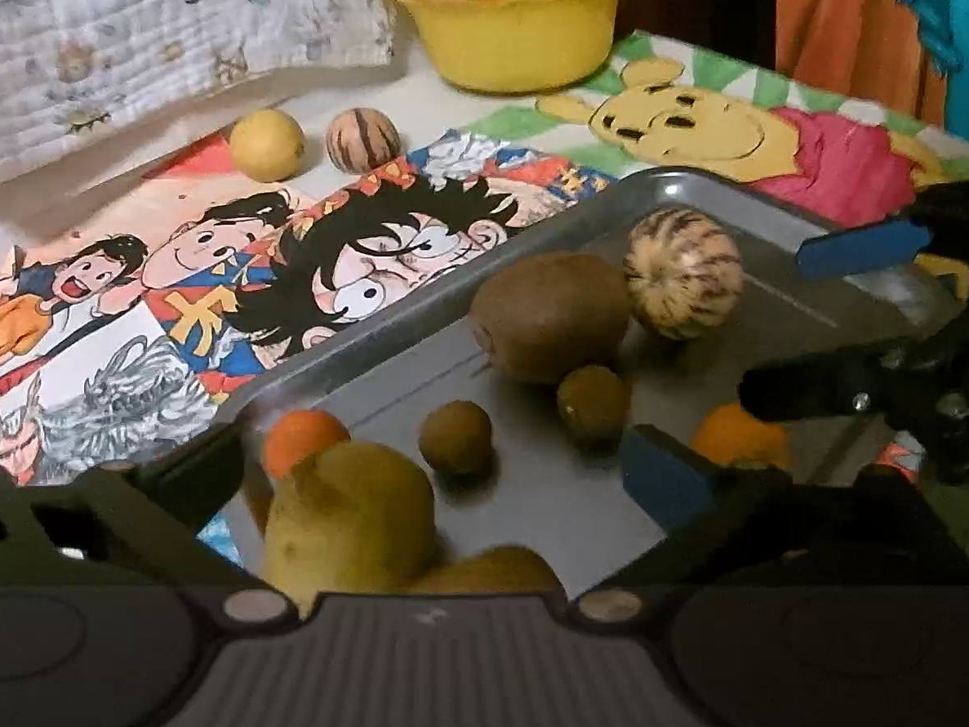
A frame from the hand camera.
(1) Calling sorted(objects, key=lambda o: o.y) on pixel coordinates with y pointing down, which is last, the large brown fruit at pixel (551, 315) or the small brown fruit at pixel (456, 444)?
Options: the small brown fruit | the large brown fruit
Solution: the small brown fruit
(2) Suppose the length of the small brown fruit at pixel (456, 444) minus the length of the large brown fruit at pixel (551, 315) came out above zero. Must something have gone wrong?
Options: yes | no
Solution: yes
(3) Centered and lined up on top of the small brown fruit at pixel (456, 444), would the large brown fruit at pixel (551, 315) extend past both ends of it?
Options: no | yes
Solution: yes
